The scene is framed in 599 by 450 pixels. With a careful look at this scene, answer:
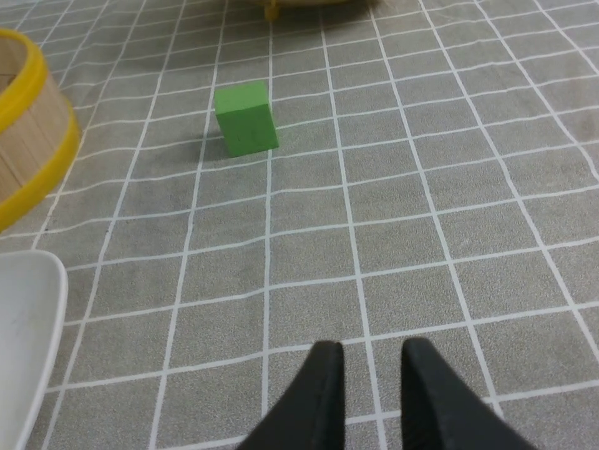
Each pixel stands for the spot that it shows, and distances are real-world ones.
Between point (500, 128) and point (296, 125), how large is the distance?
143mm

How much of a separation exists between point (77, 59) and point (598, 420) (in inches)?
21.12

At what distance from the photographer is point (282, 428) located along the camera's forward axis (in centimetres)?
8.2

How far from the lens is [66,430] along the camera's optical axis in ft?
0.838

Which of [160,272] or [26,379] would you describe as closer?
[26,379]

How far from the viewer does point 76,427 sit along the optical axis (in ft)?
0.839

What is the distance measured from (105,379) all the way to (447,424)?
227 millimetres

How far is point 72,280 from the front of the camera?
1.078 ft

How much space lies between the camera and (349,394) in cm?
24.1

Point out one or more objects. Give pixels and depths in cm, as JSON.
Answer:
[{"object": "green cube", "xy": [246, 118], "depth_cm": 37.8}]

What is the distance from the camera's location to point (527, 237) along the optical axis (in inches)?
11.39

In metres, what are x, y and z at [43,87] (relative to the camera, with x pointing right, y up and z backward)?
(-0.173, 0.093, -0.406)

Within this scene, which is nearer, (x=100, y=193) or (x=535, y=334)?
(x=535, y=334)

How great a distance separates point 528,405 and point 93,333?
210 mm

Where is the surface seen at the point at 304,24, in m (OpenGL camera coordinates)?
(0.005, 0.190, -0.543)

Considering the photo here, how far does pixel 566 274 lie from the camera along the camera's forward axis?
26.7 cm

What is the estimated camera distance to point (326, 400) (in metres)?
0.089

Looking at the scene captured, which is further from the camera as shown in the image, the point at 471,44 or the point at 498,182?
the point at 471,44
